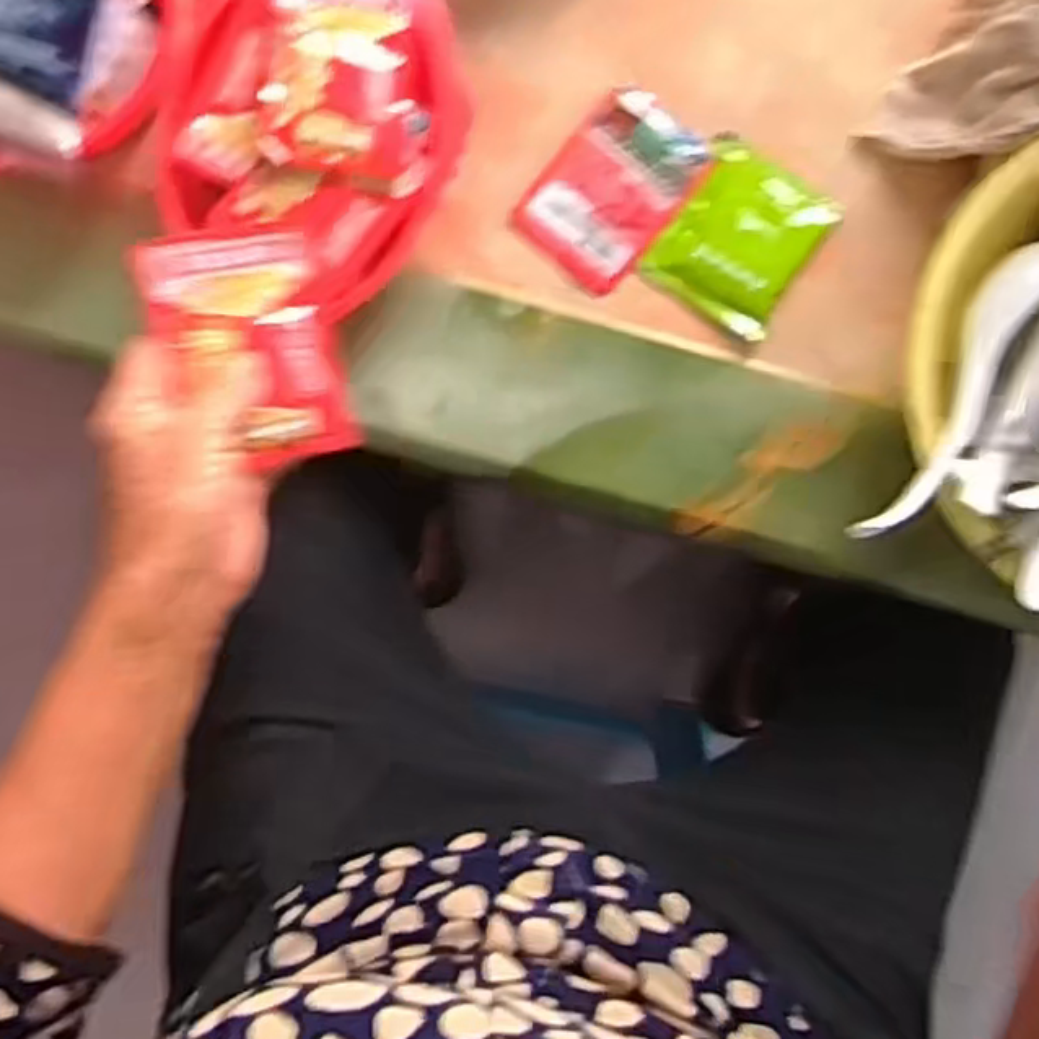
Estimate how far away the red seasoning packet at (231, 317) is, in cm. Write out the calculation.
Edges: (218, 237), (275, 472)
True size ≈ 10.3 cm
Size in the image = √((275 − 218)² + (472 − 237)²) = 242 px
Focal length ≈ 1050 px
Distance from the camera = focal length × true size ÷ size in the image = 1050 × 10.3 ÷ 242 = 44.7 cm
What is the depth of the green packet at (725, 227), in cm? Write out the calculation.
Edges: (783, 168), (692, 311)
True size ≈ 9.2 cm
Size in the image = √((783 − 692)² + (311 − 168)²) = 169 px
Distance from the camera = focal length × true size ÷ size in the image = 1050 × 9.2 ÷ 169 = 57.2 cm
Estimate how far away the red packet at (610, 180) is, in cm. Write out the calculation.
Edges: (673, 116), (550, 260)
True size ≈ 10.2 cm
Size in the image = √((673 − 550)² + (260 − 116)²) = 189 px
Distance from the camera = focal length × true size ÷ size in the image = 1050 × 10.2 ÷ 189 = 56.7 cm
